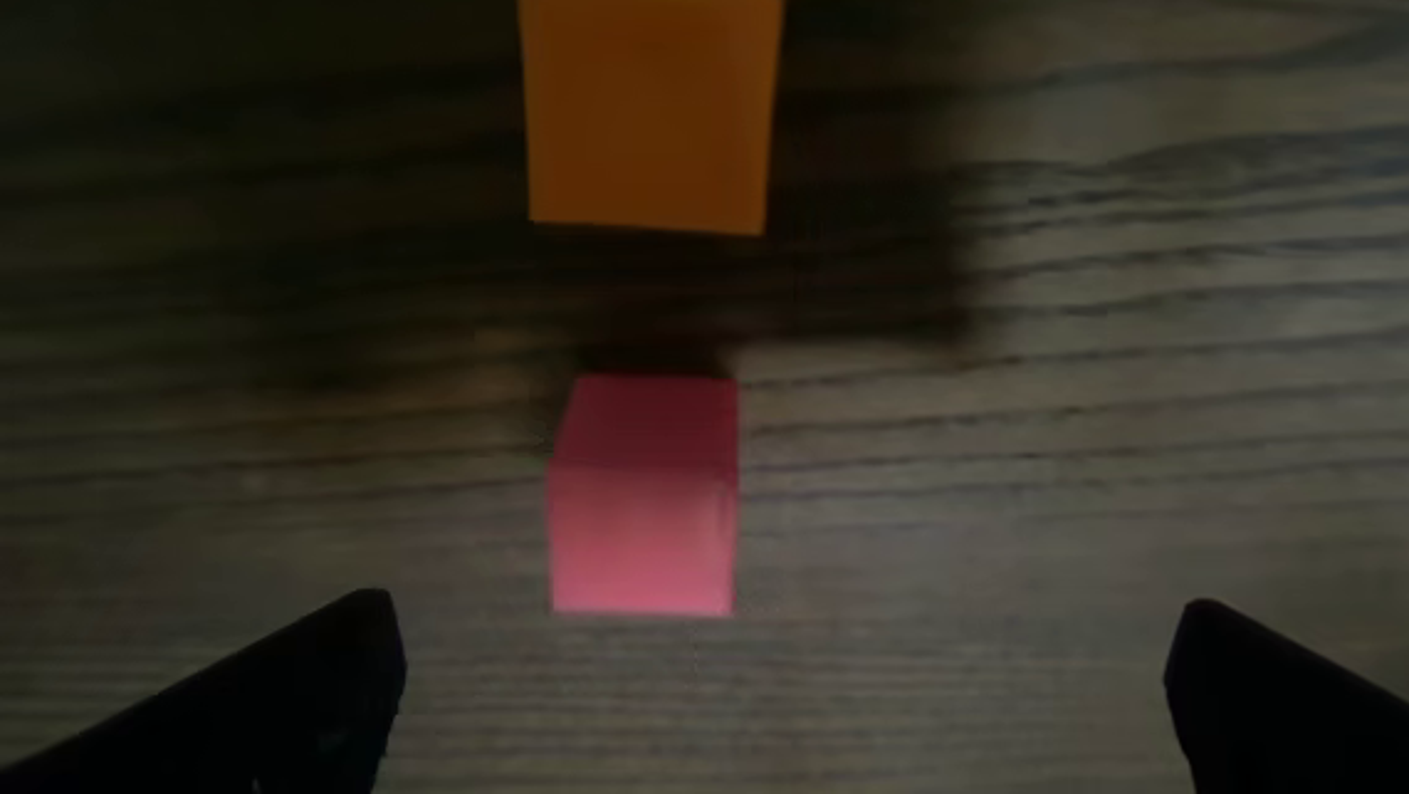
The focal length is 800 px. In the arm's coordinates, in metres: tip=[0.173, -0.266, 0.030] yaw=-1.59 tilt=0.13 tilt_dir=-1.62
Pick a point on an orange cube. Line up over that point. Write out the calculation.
Orange cube: at (651, 35)
Going straight down, the gripper lands at: (758, 446)
Offset right in the picture ≈ -0.011 m
Offset up in the picture ≈ 0.067 m
Picture right, in the arm's axes = (cos(yaw), sin(yaw)) = (cos(-1.59), sin(-1.59)) = (-0.019, -1.000)
Picture up, in the arm's axes = (-sin(yaw), cos(yaw)) = (1.000, -0.019)
Move = offset right × picture right + offset up × picture up = -0.011 × (-0.019, -1.000) + 0.067 × (1.000, -0.019) = (0.067, 0.010) m
New position = tip + move = (0.173, -0.266) + (0.067, 0.010) = (0.240, -0.256) m
Length of the move = √(0.067² + 0.010²) = 0.068 m
Already lined up (within 0.02 m)? 0.068 ≥ 0.02, so no
